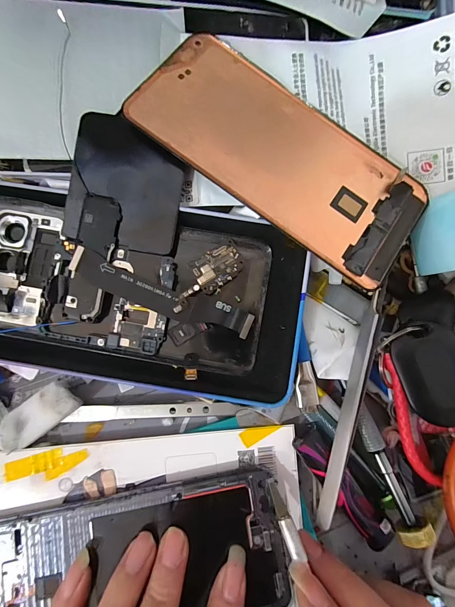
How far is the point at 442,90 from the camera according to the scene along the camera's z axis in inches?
6.58

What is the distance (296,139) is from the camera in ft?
0.52

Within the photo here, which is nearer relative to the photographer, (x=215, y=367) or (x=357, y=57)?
(x=215, y=367)

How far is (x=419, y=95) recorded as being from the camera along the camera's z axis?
17.0 cm

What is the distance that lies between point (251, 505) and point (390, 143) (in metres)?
0.23

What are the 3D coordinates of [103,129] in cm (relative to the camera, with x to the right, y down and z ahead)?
(-6.8, -9.5, 15.8)

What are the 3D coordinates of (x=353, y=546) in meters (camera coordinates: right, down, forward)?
(0.079, 0.153, 0.176)

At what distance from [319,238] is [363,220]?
2.8 cm

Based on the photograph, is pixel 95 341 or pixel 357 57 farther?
pixel 357 57

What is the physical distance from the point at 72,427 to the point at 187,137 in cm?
18.1

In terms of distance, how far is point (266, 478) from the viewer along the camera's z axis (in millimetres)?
162

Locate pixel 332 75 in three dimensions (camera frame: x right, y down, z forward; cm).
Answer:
(6.2, -13.4, 17.3)

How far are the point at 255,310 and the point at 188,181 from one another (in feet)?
0.27

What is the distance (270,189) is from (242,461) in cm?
15.7

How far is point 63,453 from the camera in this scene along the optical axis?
0.16 meters

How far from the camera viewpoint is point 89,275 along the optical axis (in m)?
0.15

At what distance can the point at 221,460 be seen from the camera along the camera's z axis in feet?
0.56

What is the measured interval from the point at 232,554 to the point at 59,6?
0.31 meters

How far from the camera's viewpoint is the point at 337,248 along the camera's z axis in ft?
0.49

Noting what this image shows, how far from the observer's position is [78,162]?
0.513 feet
